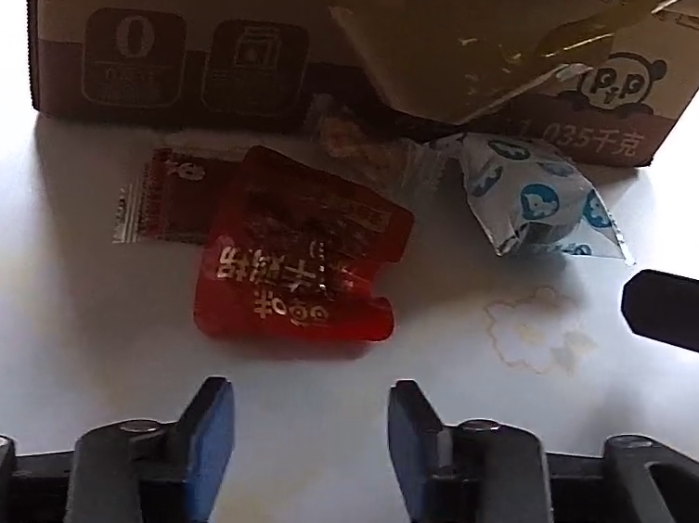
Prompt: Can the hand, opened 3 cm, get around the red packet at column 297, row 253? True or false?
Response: False.

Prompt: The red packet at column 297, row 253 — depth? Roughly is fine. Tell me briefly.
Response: Somewhere near 22 cm.

